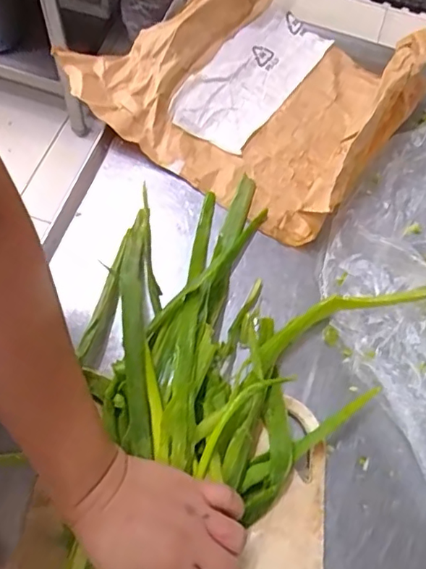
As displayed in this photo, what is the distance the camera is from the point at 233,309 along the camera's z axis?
516 mm

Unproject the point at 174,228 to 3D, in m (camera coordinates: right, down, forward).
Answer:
(-0.038, -0.057, 0.533)

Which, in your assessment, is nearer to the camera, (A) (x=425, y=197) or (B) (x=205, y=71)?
(A) (x=425, y=197)

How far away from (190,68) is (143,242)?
22.0cm

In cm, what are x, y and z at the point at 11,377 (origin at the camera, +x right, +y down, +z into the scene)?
(-13.0, 5.9, 34.5)

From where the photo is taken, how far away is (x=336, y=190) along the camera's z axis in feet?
1.634

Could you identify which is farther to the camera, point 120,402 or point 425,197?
point 425,197

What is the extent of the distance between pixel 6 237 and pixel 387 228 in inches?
14.30

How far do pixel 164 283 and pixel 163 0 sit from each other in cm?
80.2

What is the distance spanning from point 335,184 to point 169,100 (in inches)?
8.19

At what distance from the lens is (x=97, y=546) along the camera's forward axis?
368 mm

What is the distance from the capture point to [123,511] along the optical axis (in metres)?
0.372

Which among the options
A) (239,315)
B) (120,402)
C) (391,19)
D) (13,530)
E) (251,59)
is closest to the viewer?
(120,402)

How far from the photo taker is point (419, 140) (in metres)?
0.546

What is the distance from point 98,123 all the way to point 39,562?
1.273 metres

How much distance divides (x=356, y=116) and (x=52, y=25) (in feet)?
2.812

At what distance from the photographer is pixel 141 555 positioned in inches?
14.32

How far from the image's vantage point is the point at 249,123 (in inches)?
23.29

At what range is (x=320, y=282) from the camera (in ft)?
1.716

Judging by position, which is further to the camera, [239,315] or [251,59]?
[251,59]

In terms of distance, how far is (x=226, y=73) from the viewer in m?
0.599

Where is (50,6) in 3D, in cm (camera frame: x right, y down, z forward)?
(-35.2, -60.4, 113.0)

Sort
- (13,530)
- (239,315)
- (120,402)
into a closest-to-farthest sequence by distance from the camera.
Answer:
(120,402), (239,315), (13,530)
